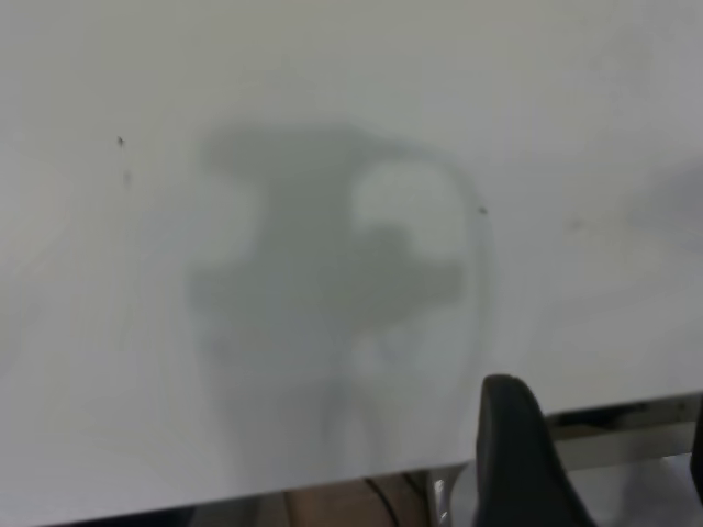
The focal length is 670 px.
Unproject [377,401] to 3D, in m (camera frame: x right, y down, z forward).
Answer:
(0.011, 0.081, 0.420)

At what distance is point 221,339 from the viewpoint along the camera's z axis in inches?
16.08

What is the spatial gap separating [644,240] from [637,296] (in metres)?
0.035

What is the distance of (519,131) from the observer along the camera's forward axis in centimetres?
39.3

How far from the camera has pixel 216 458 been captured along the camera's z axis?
16.61 inches

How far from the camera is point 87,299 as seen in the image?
0.400m

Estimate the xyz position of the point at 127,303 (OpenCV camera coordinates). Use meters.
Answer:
(-0.137, 0.019, 0.402)

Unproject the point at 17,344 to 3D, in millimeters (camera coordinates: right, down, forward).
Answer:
(-203, 43, 403)

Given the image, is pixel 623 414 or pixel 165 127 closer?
pixel 165 127

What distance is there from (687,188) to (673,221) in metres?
0.021

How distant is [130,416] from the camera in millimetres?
414

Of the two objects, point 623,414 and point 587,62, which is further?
point 623,414

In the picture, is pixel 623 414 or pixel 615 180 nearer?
pixel 615 180

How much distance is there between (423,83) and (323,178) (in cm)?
7.8

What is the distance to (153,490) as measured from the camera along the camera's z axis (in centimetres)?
42.3

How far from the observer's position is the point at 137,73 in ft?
1.239

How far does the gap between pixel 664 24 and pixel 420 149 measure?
0.504 ft

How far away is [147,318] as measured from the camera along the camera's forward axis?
404 millimetres

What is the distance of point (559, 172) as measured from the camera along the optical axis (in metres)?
0.399

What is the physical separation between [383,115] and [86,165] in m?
0.172

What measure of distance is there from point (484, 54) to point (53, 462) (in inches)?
13.99
